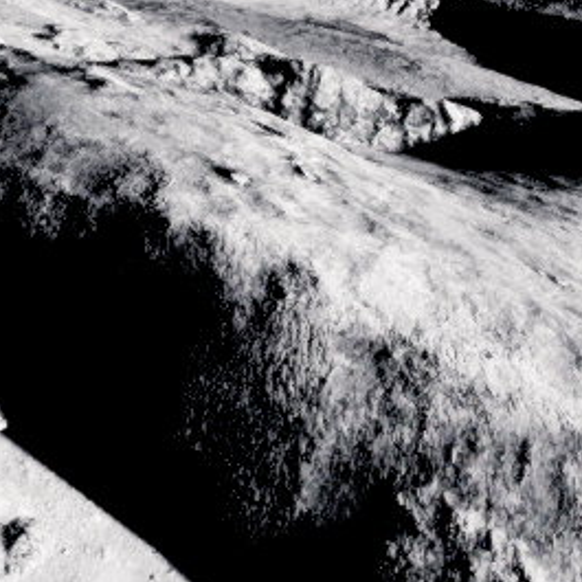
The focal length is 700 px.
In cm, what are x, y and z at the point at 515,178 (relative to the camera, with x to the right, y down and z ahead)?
(569, -287, 1953)

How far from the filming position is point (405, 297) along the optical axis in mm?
7138

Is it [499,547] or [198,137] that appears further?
[198,137]

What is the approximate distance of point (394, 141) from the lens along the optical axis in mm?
21789

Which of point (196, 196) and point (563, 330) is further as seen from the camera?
point (563, 330)

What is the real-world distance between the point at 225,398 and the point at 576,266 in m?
8.48

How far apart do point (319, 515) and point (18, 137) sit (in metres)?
4.89

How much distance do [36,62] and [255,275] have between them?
5265 mm

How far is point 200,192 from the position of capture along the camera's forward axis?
23.5 ft

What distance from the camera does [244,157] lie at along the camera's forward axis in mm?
8713

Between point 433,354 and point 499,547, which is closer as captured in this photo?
point 499,547

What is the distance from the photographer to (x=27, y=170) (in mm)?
6797

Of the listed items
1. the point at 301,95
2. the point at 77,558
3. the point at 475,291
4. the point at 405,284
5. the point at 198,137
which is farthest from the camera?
the point at 301,95

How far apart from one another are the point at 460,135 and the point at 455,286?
53.4 feet

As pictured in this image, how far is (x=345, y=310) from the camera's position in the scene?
669 cm

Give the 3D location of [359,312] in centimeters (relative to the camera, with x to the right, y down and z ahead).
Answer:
(60, 22, 674)

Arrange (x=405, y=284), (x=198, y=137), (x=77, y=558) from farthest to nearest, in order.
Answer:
1. (x=198, y=137)
2. (x=405, y=284)
3. (x=77, y=558)

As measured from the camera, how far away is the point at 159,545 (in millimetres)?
5863

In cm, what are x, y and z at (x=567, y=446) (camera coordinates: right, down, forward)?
(251, 146, 685)

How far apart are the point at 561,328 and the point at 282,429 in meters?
3.77

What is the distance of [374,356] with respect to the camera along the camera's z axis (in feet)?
21.6

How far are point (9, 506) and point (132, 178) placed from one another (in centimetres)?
345

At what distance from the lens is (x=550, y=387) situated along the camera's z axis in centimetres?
714
